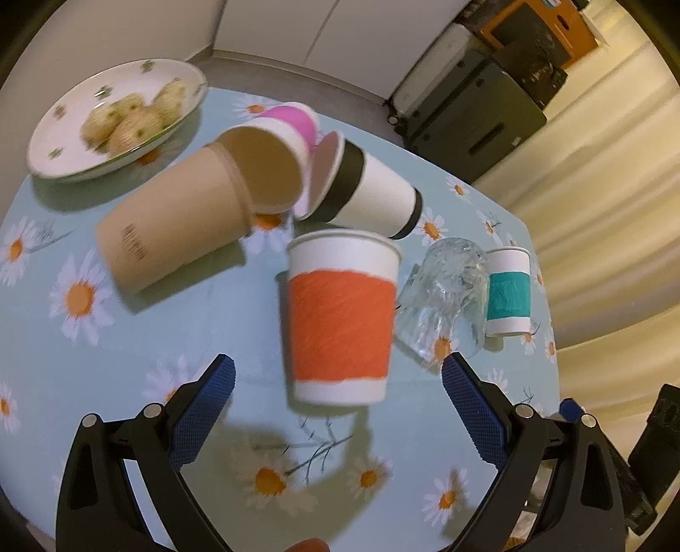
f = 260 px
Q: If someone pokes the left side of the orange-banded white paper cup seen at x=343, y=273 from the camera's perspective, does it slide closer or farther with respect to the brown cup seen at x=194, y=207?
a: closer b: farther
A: b: farther
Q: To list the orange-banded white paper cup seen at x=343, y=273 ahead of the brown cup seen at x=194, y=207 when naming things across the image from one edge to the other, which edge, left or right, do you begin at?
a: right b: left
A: a: right
